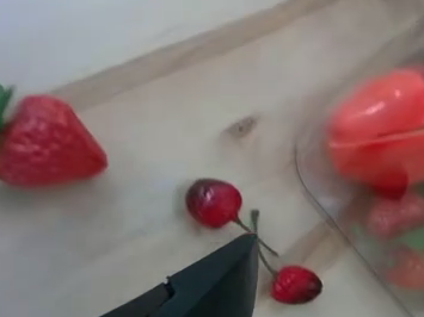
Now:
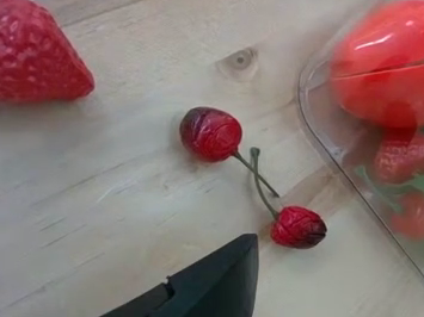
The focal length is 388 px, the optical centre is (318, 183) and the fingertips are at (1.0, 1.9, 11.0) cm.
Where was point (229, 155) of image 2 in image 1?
[231, 221]
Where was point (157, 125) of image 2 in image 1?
[164, 194]
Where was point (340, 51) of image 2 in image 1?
[334, 121]
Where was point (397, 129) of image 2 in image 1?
[388, 190]
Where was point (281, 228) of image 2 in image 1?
[279, 287]
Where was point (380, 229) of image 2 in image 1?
[375, 281]
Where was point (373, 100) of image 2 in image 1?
[365, 165]
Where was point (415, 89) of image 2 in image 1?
[403, 155]
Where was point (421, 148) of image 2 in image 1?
[411, 206]
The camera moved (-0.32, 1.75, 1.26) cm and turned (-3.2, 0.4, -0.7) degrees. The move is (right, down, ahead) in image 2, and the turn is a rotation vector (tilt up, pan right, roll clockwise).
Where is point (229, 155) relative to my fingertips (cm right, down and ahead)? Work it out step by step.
Same point in image 1: (231, 221)
Lens distortion: small
Corrected for the turn = (231, 221) rotated by (3.2, -0.4, 0.7) degrees = (228, 198)
Parallax in y = 198 - 155 = 43 px
Pixels from centre = 198 - 183 = 15 px
Depth = (focal length × move down - pixels from centre × move ahead) / parallax = (388 × 1.75 - 15 × 1.26) / 43 = (679 - 18.9) / 43 = 660.1 / 43 = 15.4 cm
Right of the camera = (x - centre x) × depth / focal length = (229 - 318) × 15.4 / 388 = -3.5 cm
Down from the camera = (y - centre y) × depth / focal length = (155 - 183) × 15.4 / 388 = -1.1 cm
Offset = (right, down, depth) - fingertips = (-3.5, -1.1, 15.4) - (1.0, 1.9, 11.0) = (-4.5, -3.0, 4.4) cm
Between the fingers? no
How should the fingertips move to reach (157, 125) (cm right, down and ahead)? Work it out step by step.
Same point in image 1: (164, 194)
Lens distortion: small
Corrected for the turn = (164, 194) rotated by (3.2, -0.4, 0.7) degrees = (161, 170)
Parallax in y = 170 - 125 = 45 px
Pixels from centre = 170 - 183 = -13 px
Depth = (focal length × move down - pixels from centre × move ahead) / parallax = (388 × 1.75 - (-13) × 1.26) / 45 = (679 - (-16.38)) / 45 = 695.38 / 45 = 15.5 cm
Right of the camera = (x - centre x) × depth / focal length = (157 - 318) × 15.5 / 388 = -6.4 cm
Down from the camera = (y - centre y) × depth / focal length = (125 - 183) × 15.5 / 388 = -2.3 cm
Offset = (right, down, depth) - fingertips = (-6.4, -2.3, 15.5) - (1.0, 1.9, 11.0) = (-7.4, -4.2, 4.5) cm
Between the fingers? no
